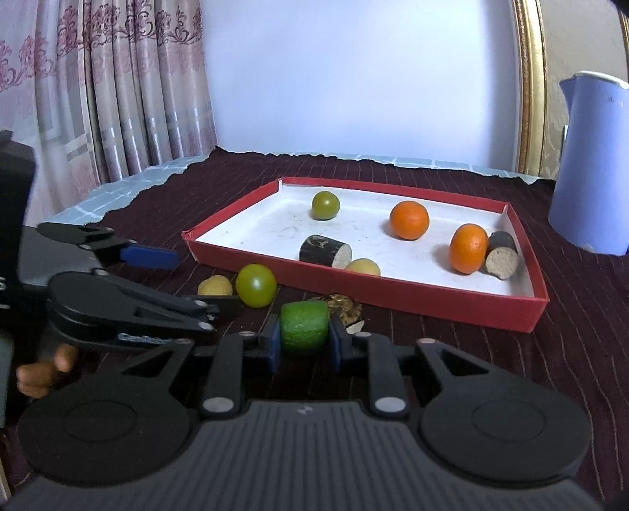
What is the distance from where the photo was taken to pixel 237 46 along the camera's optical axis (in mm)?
948

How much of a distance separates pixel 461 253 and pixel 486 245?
0.98 inches

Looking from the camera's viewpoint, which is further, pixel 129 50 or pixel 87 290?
pixel 129 50

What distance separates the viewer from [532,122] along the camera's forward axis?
1.652 feet

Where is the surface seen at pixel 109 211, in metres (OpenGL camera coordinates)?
(-0.374, 0.074, -0.466)

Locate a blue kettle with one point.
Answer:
(593, 165)

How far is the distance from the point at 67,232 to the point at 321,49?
37.31 inches

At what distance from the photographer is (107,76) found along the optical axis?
2.257 ft

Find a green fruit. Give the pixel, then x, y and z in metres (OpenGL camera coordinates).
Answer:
(255, 285), at (-0.037, -0.026, -0.213)

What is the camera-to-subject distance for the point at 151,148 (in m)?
0.985

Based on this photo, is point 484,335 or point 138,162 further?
point 138,162

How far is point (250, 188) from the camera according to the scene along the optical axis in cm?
48.4

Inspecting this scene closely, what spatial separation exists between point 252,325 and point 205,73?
1.288 meters

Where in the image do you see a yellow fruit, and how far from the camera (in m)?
(214, 285), 0.219 m

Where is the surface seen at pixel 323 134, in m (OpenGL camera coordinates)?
(0.062, 0.403, -0.966)

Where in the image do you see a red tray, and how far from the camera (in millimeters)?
[412,302], 193 millimeters

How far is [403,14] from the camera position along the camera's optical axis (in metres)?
0.616

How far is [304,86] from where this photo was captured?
35.74 inches

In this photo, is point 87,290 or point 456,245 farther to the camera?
point 456,245

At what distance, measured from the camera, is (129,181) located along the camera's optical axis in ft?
2.348

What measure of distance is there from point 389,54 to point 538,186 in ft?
1.923
